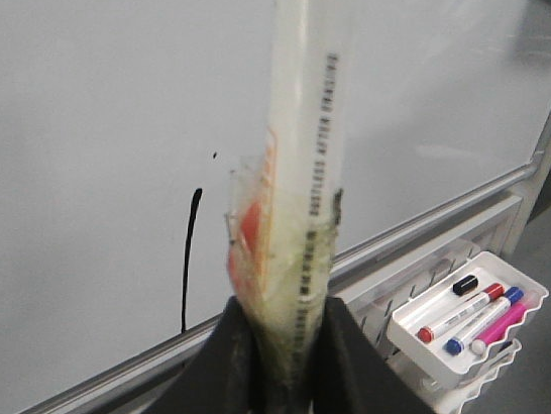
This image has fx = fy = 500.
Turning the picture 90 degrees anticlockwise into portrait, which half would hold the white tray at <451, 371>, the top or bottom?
Top
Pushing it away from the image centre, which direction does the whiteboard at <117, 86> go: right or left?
Left
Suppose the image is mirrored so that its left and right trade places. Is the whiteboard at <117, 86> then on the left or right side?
Right
